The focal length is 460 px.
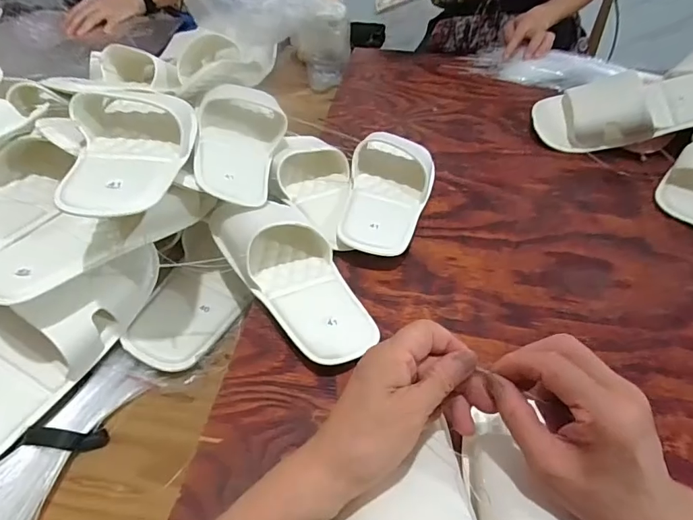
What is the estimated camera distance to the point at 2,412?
0.395 metres

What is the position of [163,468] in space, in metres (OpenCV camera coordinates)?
(-0.158, 0.180, 0.393)

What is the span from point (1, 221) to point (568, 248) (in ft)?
1.864

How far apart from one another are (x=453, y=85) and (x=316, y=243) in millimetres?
481

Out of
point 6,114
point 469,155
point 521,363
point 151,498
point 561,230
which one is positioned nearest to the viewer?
point 521,363

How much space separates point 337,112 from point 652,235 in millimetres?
463

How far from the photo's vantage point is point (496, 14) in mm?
1003

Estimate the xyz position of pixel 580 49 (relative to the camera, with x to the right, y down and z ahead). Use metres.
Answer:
(0.535, -0.482, 1.043)

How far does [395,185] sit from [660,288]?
0.301 meters

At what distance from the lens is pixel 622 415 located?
23.4 centimetres

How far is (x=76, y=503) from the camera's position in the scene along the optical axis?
367 mm

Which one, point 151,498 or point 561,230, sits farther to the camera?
point 561,230

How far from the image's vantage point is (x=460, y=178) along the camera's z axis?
591 mm

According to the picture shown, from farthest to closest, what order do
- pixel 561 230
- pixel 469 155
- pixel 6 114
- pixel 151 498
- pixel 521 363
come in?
pixel 469 155
pixel 561 230
pixel 6 114
pixel 151 498
pixel 521 363

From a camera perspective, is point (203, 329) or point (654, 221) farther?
point (654, 221)

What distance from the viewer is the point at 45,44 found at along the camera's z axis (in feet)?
3.217

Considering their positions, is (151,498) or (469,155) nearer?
(151,498)

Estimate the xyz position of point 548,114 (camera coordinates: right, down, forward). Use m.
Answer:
(0.289, -0.208, 0.652)

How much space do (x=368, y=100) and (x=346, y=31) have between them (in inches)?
7.12

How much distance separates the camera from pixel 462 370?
28.8 centimetres

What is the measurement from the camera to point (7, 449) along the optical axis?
15.09 inches

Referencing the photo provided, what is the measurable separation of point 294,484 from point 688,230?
1.719 feet

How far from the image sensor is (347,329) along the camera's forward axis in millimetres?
402
